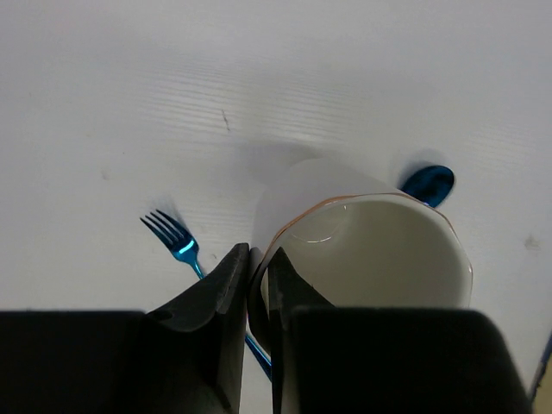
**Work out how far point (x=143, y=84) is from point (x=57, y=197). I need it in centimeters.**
Just about 11.7 centimeters.

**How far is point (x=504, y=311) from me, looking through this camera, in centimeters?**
Somewhere near 32.3 centimeters.

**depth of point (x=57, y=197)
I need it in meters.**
That's 0.272 meters.

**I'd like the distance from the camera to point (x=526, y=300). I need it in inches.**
About 12.6 inches from the camera.

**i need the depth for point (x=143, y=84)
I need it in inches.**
9.9 inches.

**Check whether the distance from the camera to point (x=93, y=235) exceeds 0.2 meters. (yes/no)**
yes

